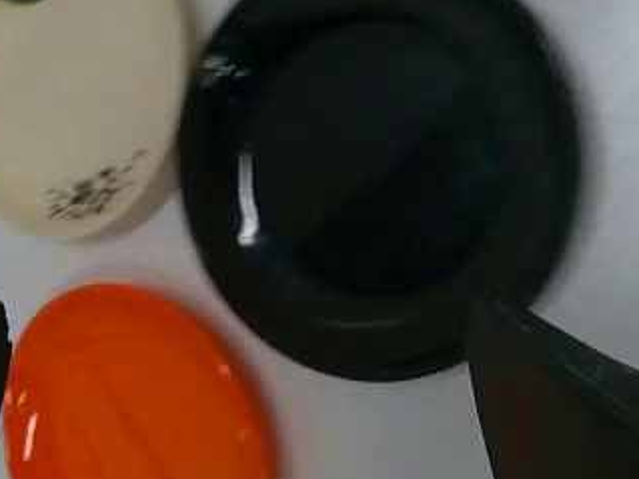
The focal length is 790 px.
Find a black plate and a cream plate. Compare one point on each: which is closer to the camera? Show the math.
Black plate: pixel (383, 149), depth ≈ 27.9 cm
Cream plate: pixel (67, 53), depth ≈ 35.8 cm
Comparison: 27.9 < 35.8
Closer: black plate
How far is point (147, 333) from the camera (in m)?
0.337
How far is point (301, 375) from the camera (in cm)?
30.7
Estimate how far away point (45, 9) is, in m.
0.363
